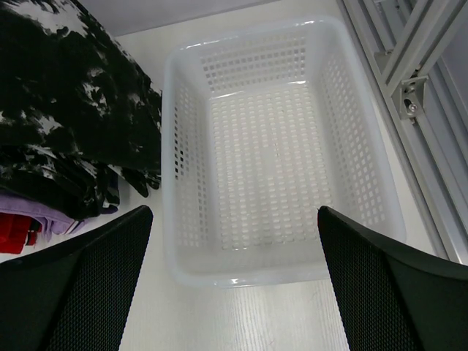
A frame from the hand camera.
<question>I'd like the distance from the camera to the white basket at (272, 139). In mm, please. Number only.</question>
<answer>471</answer>
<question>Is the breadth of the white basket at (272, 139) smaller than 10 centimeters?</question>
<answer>no</answer>
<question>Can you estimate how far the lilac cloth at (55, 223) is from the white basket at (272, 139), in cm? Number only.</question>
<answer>34.9</answer>
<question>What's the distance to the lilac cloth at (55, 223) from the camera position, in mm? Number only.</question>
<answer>405</answer>
